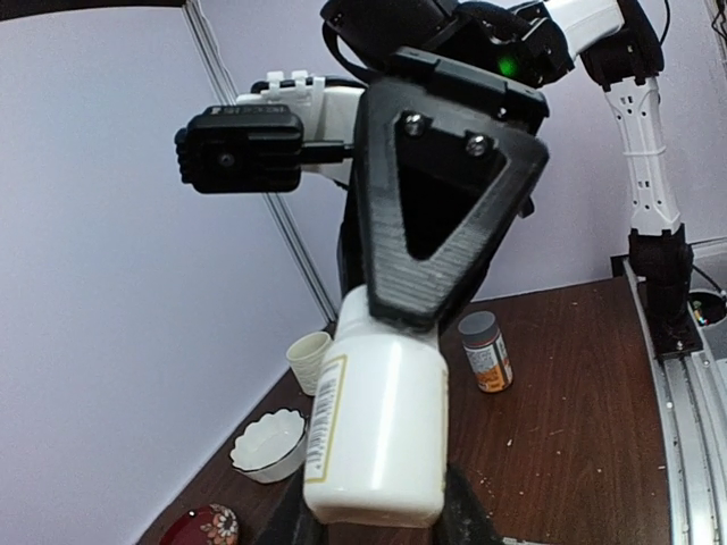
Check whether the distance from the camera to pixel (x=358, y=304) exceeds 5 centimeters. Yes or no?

yes

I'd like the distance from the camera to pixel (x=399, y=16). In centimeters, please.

16.5 centimeters

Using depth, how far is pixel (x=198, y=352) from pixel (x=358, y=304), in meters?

0.698 meters

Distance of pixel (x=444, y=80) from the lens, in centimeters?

11.9 centimeters

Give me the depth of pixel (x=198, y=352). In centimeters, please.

69.1 centimeters

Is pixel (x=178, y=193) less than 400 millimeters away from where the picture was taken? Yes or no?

no

